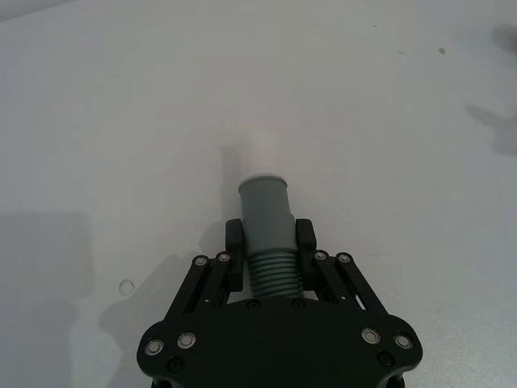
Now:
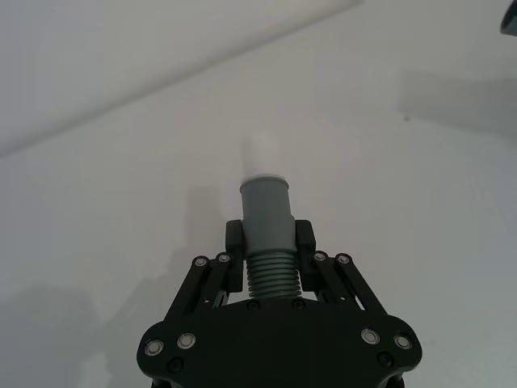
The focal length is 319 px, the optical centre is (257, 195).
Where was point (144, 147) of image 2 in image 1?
[121, 40]
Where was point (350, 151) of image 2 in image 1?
[375, 74]
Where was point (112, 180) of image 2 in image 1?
[77, 76]
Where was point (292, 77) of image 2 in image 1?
out of view
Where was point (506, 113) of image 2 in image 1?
out of view
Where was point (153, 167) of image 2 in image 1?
[129, 66]
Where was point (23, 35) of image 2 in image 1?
out of view
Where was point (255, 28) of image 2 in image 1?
out of view
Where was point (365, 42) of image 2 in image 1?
out of view
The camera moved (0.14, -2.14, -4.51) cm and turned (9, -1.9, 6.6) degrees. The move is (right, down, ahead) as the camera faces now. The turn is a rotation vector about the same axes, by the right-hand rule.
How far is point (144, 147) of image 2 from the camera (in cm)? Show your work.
In image 1: (121, 40)
Lens distortion: small
Without the rotation = (121, 40) rotated by (-9, 1.9, -6.6) degrees = (128, 114)
Shift in y = 114 - 147 = -33 px
Pixels from centre = 114 - 195 = -81 px
Depth = (focal length * move down - pixels from centre * move ahead) / shift = (319 * (-2.14) - (-81) * (-4.51)) / (-33) = (-682.66 - 365.31) / (-33) = -1047.97 / (-33) = 31.8 cm
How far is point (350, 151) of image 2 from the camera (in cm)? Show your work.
In image 1: (375, 74)
Lens distortion: small
Without the rotation = (375, 74) rotated by (-9, 1.9, -6.6) degrees = (370, 115)
Shift in y = 115 - 151 = -36 px
Pixels from centre = 115 - 195 = -80 px
Depth = (focal length * move down - pixels from centre * move ahead) / shift = (319 * (-2.14) - (-80) * (-4.51)) / (-36) = (-682.66 - 360.8) / (-36) = -1043.46 / (-36) = 29.0 cm
